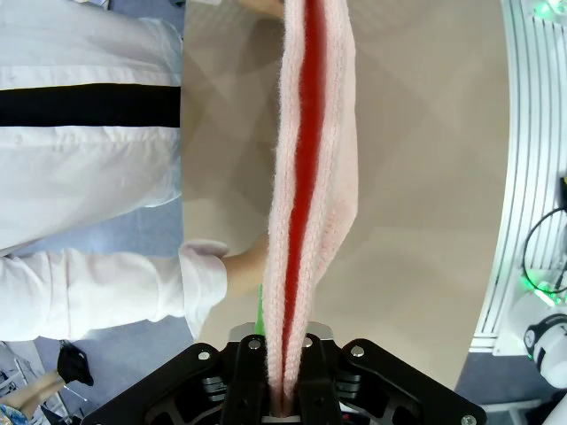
How far does the camera sit from point [241, 231] in mm?
596
How far does the camera sit from point [147, 34] in mm?
479
How far does the camera sit from point [477, 193] in mm?
474
How far does the camera sit from point [381, 65] in mm?
470
How far does the camera sit from point [49, 123] in mm?
331
How far does the camera sit from point [212, 52] in mm?
536
